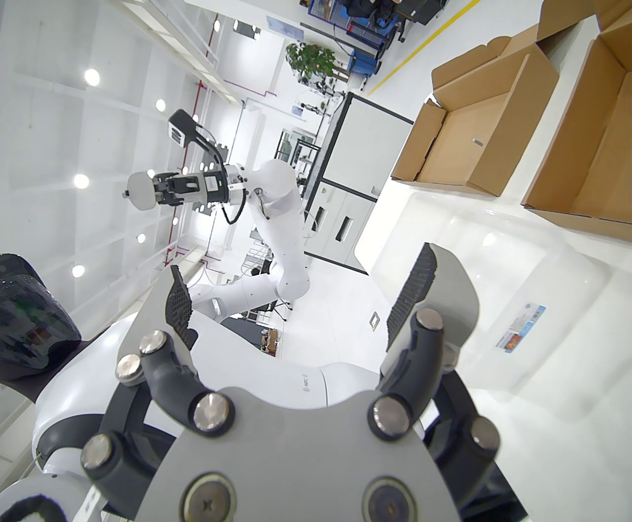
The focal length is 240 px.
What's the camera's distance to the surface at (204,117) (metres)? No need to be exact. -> 5.3
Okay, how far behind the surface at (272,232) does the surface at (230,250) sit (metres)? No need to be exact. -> 5.6
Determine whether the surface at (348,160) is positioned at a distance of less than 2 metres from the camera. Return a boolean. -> true
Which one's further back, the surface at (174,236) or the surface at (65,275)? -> surface at (174,236)
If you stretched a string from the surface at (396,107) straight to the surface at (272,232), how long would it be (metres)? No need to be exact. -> 3.2
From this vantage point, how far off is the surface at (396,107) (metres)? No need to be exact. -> 2.9
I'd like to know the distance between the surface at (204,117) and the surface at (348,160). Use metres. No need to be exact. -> 5.6
